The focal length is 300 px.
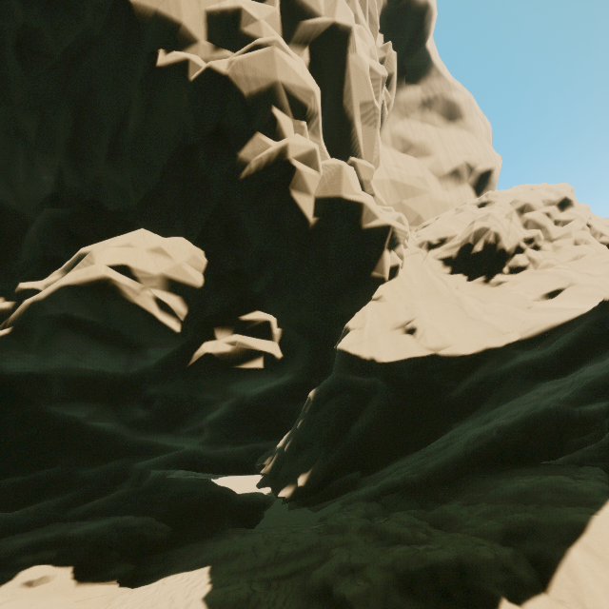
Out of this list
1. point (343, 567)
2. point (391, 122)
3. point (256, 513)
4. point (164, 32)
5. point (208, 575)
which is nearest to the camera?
point (343, 567)

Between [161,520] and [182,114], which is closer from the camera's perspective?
[182,114]

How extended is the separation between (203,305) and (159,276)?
1.94 m

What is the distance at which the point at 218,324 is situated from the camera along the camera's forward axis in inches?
432

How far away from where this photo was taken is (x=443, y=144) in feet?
75.9

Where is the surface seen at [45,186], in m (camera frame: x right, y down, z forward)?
(-11.48, -5.20, 13.48)

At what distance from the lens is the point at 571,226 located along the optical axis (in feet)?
38.5

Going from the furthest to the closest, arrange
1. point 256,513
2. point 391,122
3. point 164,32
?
point 391,122 → point 256,513 → point 164,32

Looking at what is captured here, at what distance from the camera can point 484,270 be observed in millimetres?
12258

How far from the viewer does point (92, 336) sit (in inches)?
368

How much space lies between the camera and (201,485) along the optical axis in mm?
16125

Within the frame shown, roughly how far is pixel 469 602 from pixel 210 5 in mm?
20811

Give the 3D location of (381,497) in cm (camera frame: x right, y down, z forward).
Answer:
(384, 966, 1527)

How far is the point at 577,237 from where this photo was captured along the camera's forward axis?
36.8 feet

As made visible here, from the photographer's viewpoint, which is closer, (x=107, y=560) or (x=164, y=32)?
(x=107, y=560)

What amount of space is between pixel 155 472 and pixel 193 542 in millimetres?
5141

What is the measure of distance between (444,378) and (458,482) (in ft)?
35.0

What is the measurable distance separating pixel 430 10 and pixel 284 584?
110 ft

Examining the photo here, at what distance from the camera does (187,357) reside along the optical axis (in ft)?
35.1

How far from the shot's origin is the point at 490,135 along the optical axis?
26.7m

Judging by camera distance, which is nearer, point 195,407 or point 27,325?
point 27,325

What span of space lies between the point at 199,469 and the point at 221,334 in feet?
28.3

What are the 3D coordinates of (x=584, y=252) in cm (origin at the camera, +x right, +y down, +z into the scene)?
(951, -176, 1034)
